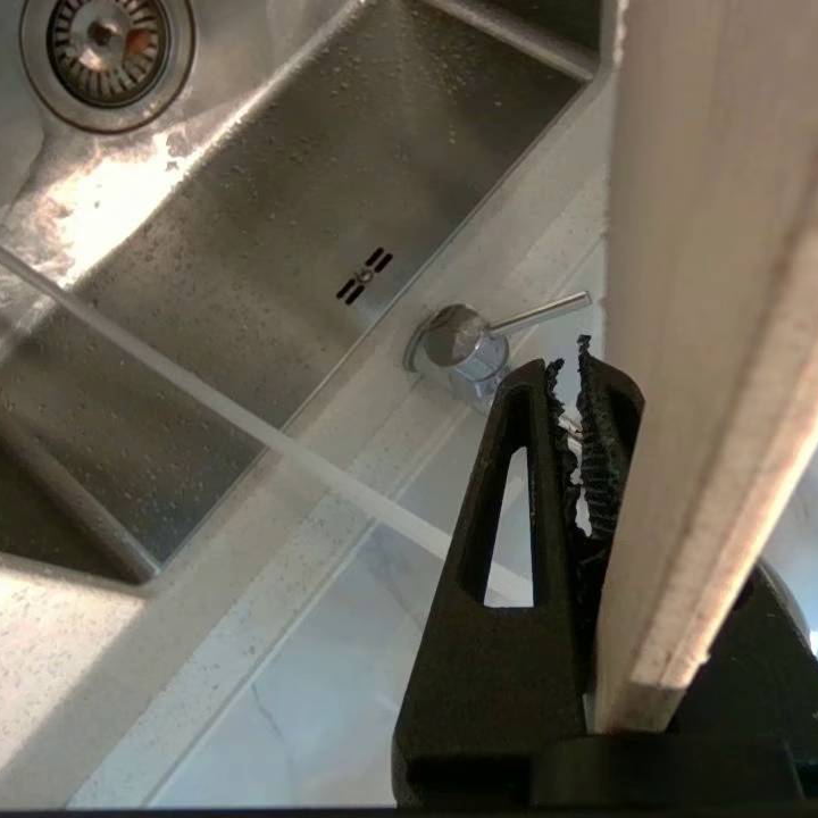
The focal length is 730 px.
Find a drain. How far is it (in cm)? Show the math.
Location: (106, 47)
Opposite edges: (25, 65), (188, 65)
Size in the image = 188 - 25 = 163 px
Physical size ~ 10.7 cm
Distance = focal length * physical size / size in the image = 730 * 10.7 / 163 = 47.9 cm
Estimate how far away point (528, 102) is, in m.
0.573
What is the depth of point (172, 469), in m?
0.490
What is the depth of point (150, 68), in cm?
50.1
